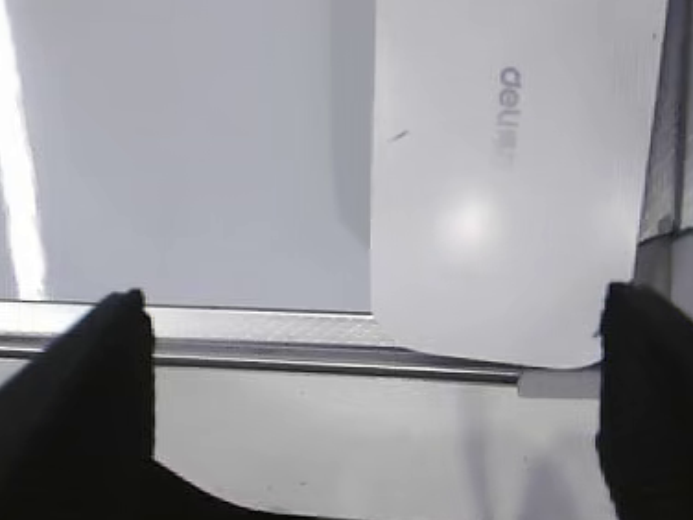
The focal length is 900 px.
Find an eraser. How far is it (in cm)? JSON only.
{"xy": [524, 98], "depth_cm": 20.5}
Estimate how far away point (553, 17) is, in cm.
19.9
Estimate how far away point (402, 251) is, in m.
0.221
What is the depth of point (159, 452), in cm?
29.6
